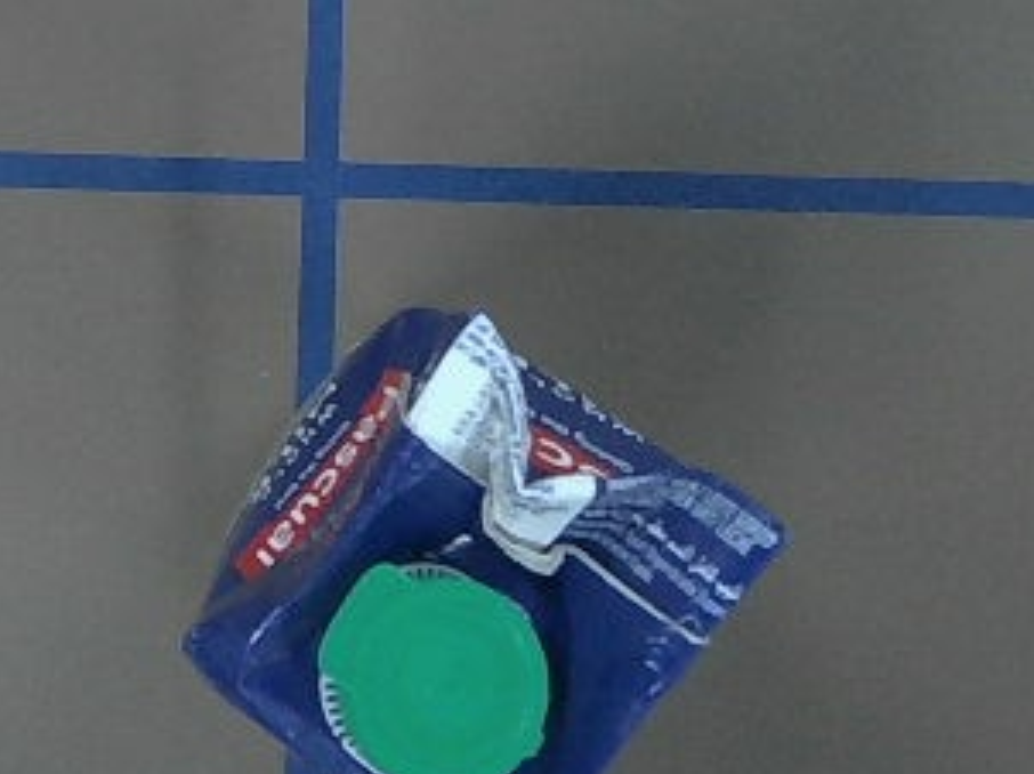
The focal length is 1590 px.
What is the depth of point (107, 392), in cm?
42.8
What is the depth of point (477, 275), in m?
0.433
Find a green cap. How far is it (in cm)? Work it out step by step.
Location: (433, 686)
Edges: (331, 631), (539, 735)
Apparent span = √((539 − 331)² + (735 − 631)²) = 233 px
Physical span ≈ 3.3 cm
Distance from the camera = focal length × physical span / apparent span = 1590 × 3.3 / 233 = 22.5 cm
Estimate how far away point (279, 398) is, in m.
0.428
